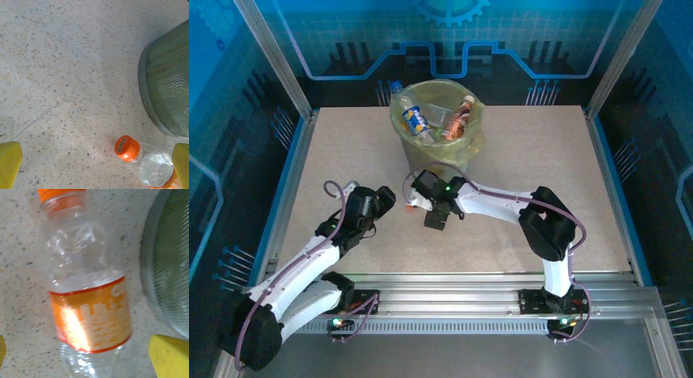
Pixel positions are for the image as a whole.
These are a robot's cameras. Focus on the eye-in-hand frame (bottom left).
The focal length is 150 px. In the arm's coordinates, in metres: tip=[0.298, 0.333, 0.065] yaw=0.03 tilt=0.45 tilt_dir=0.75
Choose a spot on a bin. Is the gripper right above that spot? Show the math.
Bin: at (180, 263)
Spot straight below the gripper: (57, 315)
Error right in the image ≈ 0.096 m
Error up in the image ≈ 0.045 m
Image right, in the arm's axes = (cos(yaw), sin(yaw)) = (cos(0.03), sin(0.03)) = (1.000, 0.030)
Image up, in the arm's axes = (-sin(yaw), cos(yaw)) = (-0.030, 1.000)
Move = error right * image right + error up * image up = 0.096 * (1.000, 0.030) + 0.045 * (-0.030, 1.000) = (0.095, 0.048) m
Goal = tip + move = (0.298, 0.333) + (0.095, 0.048) = (0.393, 0.381) m
Distance to move = sqrt(0.095^2 + 0.048^2) = 0.106 m
Lined up (within 0.02 m)? 0.106 >= 0.02, so no
